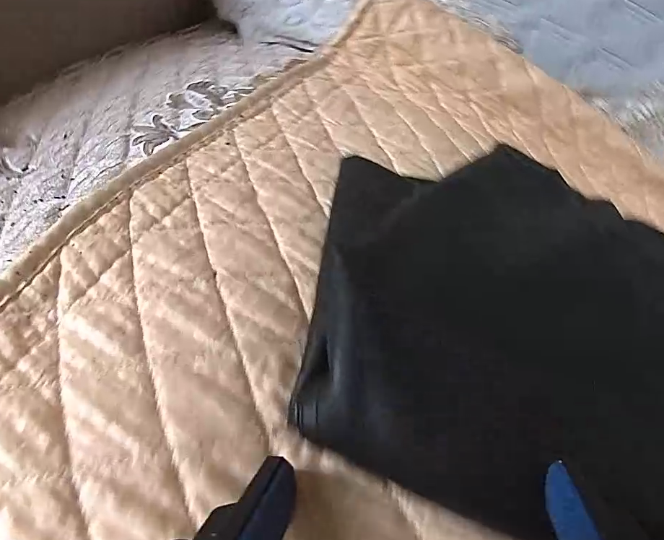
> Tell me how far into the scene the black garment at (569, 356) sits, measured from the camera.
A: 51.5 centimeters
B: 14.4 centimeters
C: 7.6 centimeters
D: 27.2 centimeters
B
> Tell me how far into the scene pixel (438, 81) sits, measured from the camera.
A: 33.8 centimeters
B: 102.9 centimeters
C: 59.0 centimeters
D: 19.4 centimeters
A
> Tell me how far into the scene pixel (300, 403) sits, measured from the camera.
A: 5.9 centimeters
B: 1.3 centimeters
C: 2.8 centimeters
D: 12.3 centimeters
D
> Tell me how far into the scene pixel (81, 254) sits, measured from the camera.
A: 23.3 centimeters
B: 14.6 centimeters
B
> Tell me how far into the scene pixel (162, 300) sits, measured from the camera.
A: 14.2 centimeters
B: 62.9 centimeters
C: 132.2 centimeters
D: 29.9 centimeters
A
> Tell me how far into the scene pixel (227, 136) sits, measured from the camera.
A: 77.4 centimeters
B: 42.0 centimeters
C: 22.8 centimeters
C
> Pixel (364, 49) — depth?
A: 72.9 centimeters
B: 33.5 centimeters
B
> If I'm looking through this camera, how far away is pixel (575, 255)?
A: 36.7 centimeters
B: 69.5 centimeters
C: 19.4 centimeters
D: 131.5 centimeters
C
